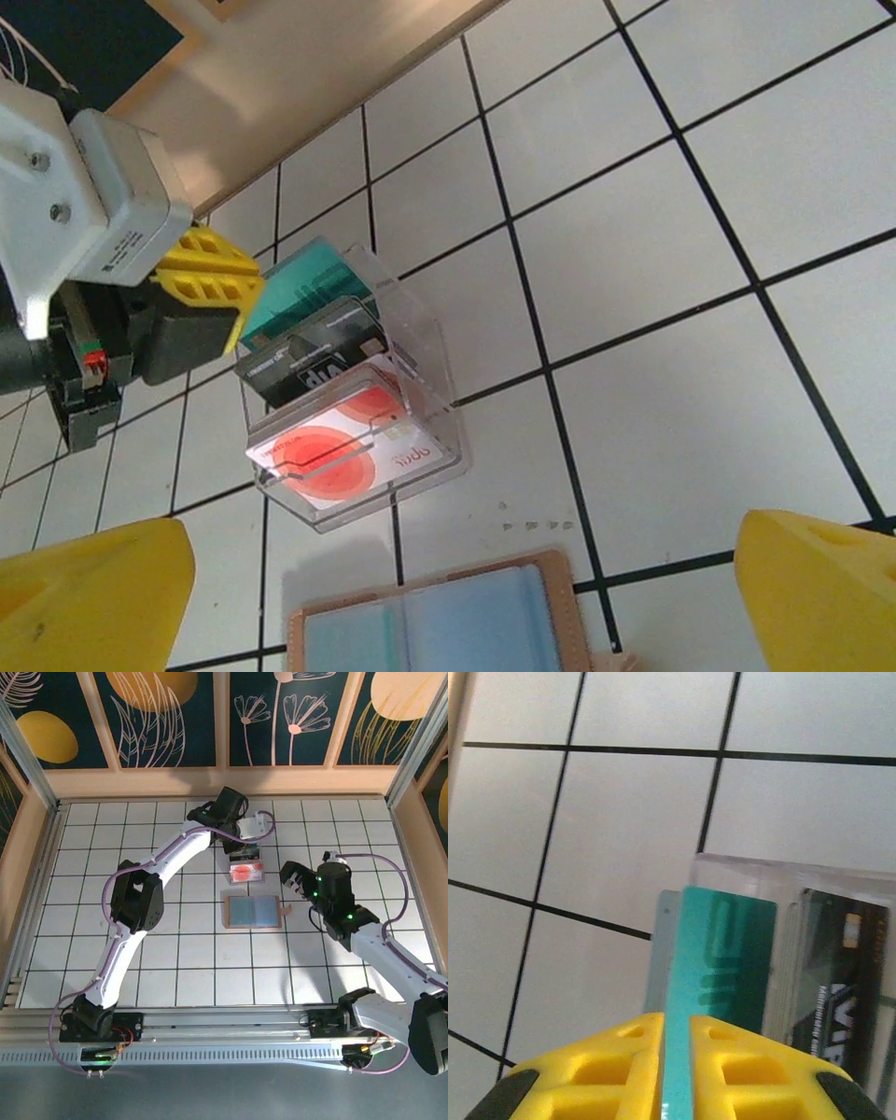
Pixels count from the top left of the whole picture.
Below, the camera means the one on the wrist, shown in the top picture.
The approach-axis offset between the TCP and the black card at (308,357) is 18.9 cm.
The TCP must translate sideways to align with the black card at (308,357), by 7.6 cm left.
